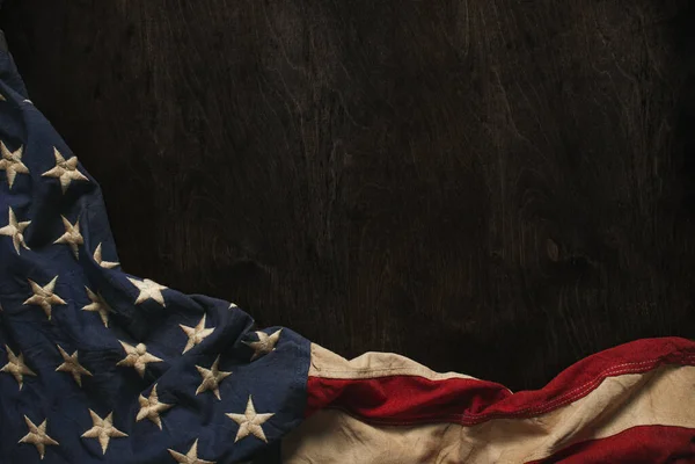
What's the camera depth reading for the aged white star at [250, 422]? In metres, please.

That's 1.20 m.

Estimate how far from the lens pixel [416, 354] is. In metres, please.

About 1.29 m from the camera.

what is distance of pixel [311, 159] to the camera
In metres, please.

Looks like 1.29 m.

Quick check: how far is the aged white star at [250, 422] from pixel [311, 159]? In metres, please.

0.34 m or so.

